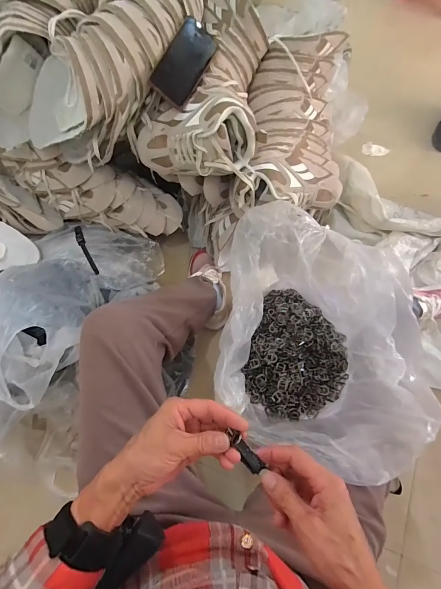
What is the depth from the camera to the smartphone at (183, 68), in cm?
58.1
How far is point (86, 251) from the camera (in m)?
0.73
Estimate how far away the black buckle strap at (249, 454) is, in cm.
29.9
